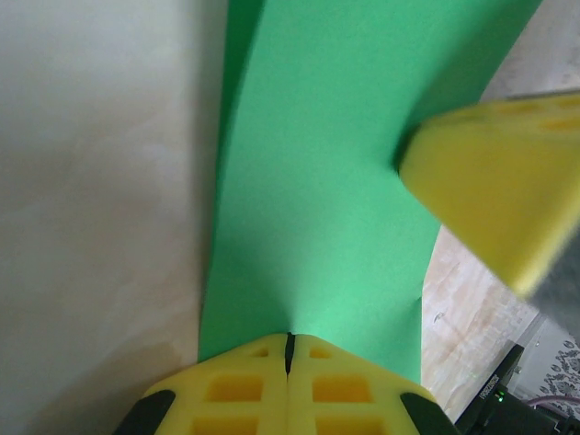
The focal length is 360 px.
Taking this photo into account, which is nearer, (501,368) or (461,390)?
(461,390)

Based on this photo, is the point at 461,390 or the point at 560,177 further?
the point at 461,390

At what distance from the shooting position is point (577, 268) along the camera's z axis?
68 millimetres

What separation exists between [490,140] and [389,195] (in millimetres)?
27

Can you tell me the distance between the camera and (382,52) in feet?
0.230

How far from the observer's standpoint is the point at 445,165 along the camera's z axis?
8.1cm

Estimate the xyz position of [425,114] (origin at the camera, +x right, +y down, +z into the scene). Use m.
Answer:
(0.032, -0.025, 0.087)

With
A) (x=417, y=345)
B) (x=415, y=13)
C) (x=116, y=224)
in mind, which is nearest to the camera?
(x=116, y=224)

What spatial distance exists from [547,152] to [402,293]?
0.070 metres

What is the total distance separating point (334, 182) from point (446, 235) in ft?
0.234

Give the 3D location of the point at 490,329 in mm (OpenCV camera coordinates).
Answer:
(153, 86, 275)

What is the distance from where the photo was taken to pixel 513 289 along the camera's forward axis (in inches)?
2.91

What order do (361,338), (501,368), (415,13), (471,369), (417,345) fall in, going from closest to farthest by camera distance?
(415,13), (361,338), (417,345), (471,369), (501,368)

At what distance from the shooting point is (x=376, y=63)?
70 millimetres

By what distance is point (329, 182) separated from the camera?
0.078m

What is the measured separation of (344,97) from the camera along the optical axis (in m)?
0.070

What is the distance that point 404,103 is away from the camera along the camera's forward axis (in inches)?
3.16

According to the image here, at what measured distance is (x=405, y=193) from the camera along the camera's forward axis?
0.324 feet

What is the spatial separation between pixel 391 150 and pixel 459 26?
31 mm

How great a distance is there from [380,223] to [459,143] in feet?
0.094

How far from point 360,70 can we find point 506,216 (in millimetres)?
41

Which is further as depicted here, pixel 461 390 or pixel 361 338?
pixel 461 390

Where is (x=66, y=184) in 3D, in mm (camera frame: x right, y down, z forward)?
(-26, -4, 42)
